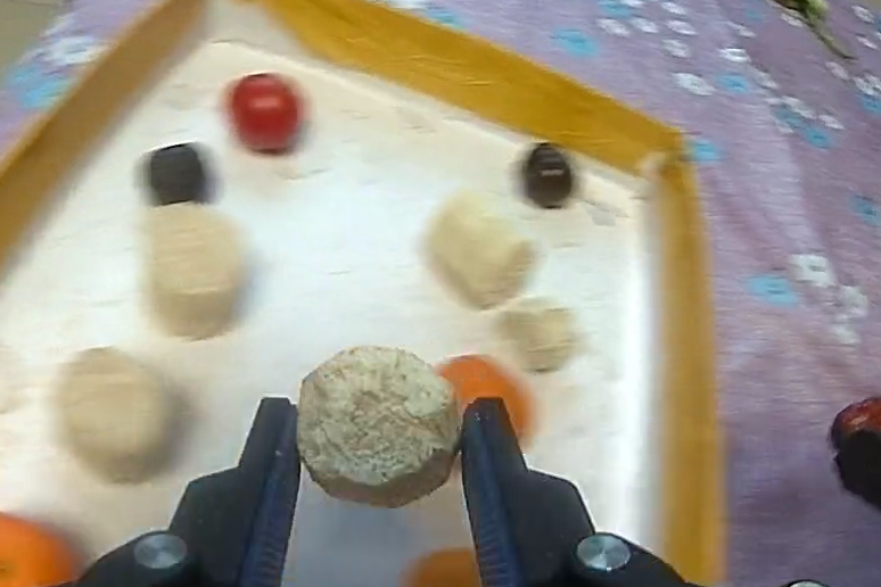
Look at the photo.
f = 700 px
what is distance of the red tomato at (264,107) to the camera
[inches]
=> 10.1 in
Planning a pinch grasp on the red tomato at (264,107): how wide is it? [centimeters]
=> 2.7 cm
